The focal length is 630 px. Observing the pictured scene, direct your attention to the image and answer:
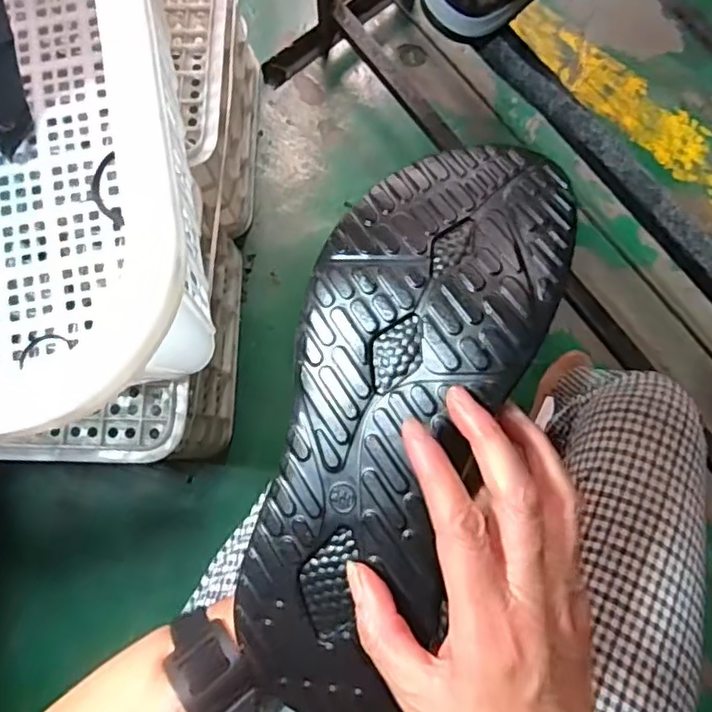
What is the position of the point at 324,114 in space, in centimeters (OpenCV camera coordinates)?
(-5.5, -42.2, 104.7)

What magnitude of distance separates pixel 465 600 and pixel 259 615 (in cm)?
11.1

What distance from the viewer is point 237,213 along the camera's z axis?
0.955 metres

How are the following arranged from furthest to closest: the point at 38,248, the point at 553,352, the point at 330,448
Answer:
the point at 553,352
the point at 38,248
the point at 330,448

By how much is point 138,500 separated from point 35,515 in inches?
5.87

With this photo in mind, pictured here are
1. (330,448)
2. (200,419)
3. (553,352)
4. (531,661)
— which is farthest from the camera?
(553,352)

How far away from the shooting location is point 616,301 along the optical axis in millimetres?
1040

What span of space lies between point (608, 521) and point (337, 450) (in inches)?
11.49

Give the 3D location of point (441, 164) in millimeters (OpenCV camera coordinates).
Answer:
(43, -97, 309)

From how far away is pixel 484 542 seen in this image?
249mm

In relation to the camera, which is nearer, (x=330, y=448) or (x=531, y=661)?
(x=531, y=661)

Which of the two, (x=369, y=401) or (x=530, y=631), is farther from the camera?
(x=369, y=401)

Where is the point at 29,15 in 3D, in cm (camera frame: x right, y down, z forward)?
(-41.4, -43.1, 73.4)

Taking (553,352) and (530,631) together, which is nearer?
(530,631)

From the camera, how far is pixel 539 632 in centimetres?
25.0

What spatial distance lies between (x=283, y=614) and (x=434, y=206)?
20.6 cm

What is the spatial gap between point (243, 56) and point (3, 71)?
1.349ft

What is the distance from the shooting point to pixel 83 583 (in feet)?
3.241

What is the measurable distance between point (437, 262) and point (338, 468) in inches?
4.22

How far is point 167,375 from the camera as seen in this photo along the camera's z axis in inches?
26.26

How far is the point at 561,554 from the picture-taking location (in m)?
0.271

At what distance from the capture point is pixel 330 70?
1068 millimetres

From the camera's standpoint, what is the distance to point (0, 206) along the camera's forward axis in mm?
706
